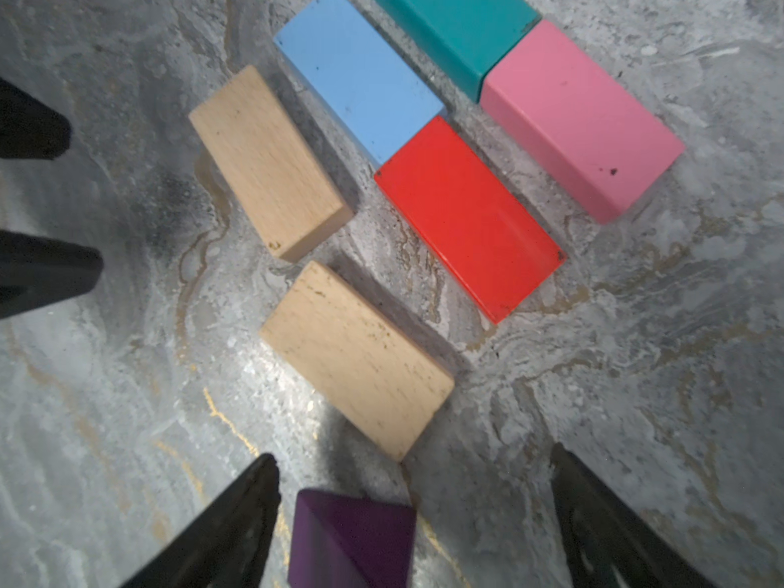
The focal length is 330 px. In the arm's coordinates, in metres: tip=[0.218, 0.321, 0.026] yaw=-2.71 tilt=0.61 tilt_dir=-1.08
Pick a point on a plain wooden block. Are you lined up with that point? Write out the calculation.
Plain wooden block: at (275, 175)
Spot straight below the gripper: (422, 451)
Offset right in the image ≈ -0.049 m
Offset up in the image ≈ 0.084 m
Image right, in the arm's axes = (cos(yaw), sin(yaw)) = (cos(-2.71), sin(-2.71)) = (-0.908, -0.418)
Image up, in the arm's axes = (-sin(yaw), cos(yaw)) = (0.418, -0.908)
Move = offset right * image right + offset up * image up = -0.049 * (-0.908, -0.418) + 0.084 * (0.418, -0.908) = (0.080, -0.056) m
Goal = tip + move = (0.218, 0.321) + (0.080, -0.056) = (0.298, 0.265) m
Length of the move = sqrt(0.080^2 + (-0.056)^2) = 0.098 m
Lined up (within 0.02 m)? 0.098 >= 0.02, so no
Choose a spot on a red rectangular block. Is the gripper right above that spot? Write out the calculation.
Red rectangular block: at (471, 221)
Spot straight below the gripper: (422, 451)
Offset right in the image ≈ 0.016 m
Offset up in the image ≈ 0.070 m
Image right, in the arm's axes = (cos(yaw), sin(yaw)) = (cos(-2.71), sin(-2.71)) = (-0.908, -0.418)
Image up, in the arm's axes = (-sin(yaw), cos(yaw)) = (0.418, -0.908)
Move = offset right * image right + offset up * image up = 0.016 * (-0.908, -0.418) + 0.070 * (0.418, -0.908) = (0.015, -0.070) m
Goal = tip + move = (0.218, 0.321) + (0.015, -0.070) = (0.233, 0.251) m
Length of the move = sqrt(0.015^2 + (-0.070)^2) = 0.072 m
Lined up (within 0.02 m)? 0.072 >= 0.02, so no
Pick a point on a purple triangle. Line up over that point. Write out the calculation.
Purple triangle: at (351, 543)
Spot straight below the gripper: (422, 451)
Offset right in the image ≈ -0.019 m
Offset up in the image ≈ -0.017 m
Image right, in the arm's axes = (cos(yaw), sin(yaw)) = (cos(-2.71), sin(-2.71)) = (-0.908, -0.418)
Image up, in the arm's axes = (-sin(yaw), cos(yaw)) = (0.418, -0.908)
Move = offset right * image right + offset up * image up = -0.019 * (-0.908, -0.418) + (-0.017) * (0.418, -0.908) = (0.010, 0.023) m
Goal = tip + move = (0.218, 0.321) + (0.010, 0.023) = (0.228, 0.344) m
Length of the move = sqrt(0.010^2 + 0.023^2) = 0.025 m
Lined up before the move (within 0.02 m)? 0.025 >= 0.02, so no
